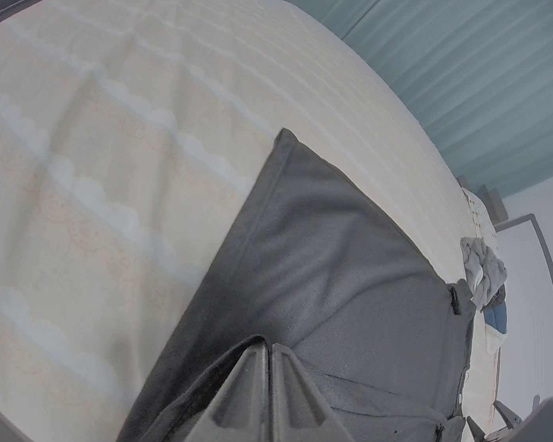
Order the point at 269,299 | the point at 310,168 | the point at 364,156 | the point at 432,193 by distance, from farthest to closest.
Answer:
the point at 432,193 > the point at 364,156 > the point at 310,168 > the point at 269,299

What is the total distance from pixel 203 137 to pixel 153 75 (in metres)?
0.084

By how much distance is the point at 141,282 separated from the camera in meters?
0.093

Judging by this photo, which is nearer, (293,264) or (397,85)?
(293,264)

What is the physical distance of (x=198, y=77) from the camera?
0.172m

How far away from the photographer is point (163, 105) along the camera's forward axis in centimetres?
13.9

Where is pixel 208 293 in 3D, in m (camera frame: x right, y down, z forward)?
(-0.038, 0.041, 0.106)

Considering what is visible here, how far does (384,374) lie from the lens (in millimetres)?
151

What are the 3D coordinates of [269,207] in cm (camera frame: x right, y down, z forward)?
(-0.5, -1.0, 15.0)

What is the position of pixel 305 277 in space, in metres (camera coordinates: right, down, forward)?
(0.021, 0.040, 0.142)

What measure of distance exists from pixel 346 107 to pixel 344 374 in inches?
15.23

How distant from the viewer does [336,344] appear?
0.135 m

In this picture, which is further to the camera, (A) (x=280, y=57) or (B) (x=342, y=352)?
(A) (x=280, y=57)

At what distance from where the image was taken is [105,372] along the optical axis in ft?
0.211

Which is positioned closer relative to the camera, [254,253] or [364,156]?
[254,253]

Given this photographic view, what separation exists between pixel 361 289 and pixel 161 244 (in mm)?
163

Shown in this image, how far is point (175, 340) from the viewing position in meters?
0.088

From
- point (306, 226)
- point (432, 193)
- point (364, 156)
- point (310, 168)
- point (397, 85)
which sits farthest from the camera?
point (397, 85)

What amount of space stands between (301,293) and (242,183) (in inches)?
3.55

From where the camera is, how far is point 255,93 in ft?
0.677

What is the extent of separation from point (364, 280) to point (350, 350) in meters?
0.065

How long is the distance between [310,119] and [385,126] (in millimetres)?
299

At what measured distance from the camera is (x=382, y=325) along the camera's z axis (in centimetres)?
17.0
